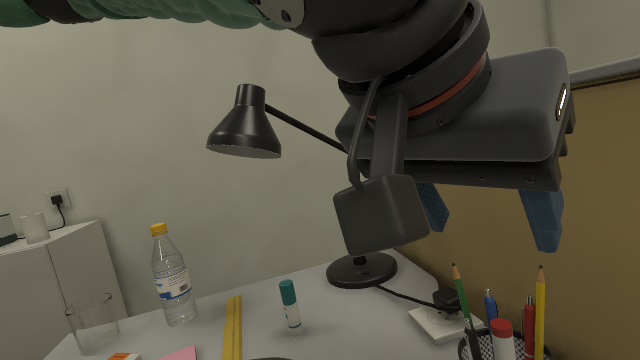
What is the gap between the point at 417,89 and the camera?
5.02 inches

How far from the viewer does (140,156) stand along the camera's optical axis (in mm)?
1529

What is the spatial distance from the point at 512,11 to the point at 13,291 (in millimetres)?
2683

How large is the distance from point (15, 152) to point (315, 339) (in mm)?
1653

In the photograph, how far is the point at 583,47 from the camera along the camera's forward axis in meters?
1.765

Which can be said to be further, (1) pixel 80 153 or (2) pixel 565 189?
(1) pixel 80 153

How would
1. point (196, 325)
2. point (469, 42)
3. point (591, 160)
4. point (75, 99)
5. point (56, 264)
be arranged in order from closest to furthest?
point (469, 42), point (591, 160), point (196, 325), point (56, 264), point (75, 99)

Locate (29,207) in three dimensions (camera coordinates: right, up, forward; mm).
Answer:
(-1316, -125, 1451)

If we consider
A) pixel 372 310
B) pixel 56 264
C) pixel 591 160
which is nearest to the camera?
pixel 591 160

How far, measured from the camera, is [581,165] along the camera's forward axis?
33.4cm

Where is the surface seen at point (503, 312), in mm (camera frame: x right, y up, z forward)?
(289, -209, 504)

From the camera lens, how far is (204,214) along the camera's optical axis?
1615mm

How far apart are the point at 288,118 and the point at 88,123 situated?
1.313 m

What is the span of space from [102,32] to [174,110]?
1.467 ft

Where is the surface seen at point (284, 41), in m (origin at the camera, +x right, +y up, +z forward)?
(-0.180, 0.701, 1.620)

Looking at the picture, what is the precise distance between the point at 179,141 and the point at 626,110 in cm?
159.8

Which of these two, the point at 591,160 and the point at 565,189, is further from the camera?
the point at 565,189

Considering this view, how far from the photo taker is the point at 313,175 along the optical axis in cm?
171.5

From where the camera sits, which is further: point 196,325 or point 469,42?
point 196,325

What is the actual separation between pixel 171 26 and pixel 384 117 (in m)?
1.705

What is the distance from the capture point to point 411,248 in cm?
78.6

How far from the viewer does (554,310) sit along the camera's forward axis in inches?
16.04

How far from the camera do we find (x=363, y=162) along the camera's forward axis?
20.7 cm
